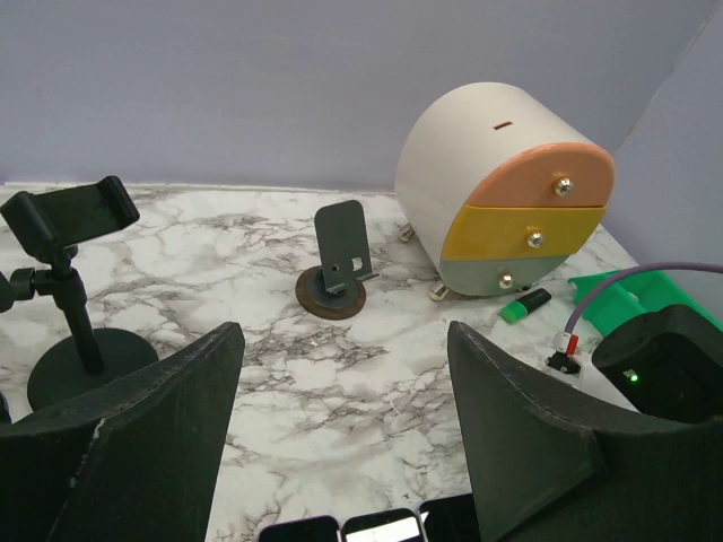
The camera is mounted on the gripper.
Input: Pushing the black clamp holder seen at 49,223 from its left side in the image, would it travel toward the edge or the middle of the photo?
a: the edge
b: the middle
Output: b
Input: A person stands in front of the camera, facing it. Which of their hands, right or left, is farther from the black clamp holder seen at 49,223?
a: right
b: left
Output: b
